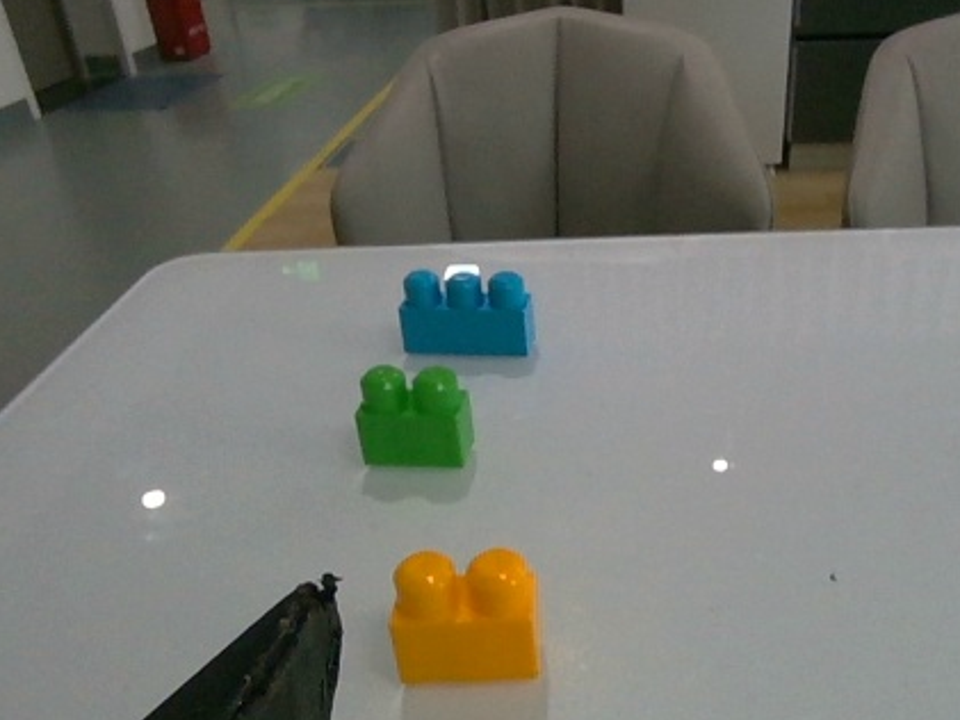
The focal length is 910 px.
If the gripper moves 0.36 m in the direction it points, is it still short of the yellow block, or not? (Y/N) N
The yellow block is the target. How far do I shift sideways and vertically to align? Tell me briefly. 0.066 m left and 0.218 m down should do it.
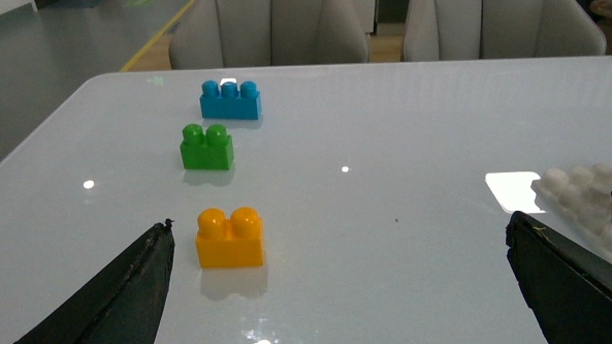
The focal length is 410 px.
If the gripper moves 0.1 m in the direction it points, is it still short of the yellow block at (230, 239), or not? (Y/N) Y
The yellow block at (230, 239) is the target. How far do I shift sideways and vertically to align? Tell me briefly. 0.067 m left and 0.218 m down should do it.
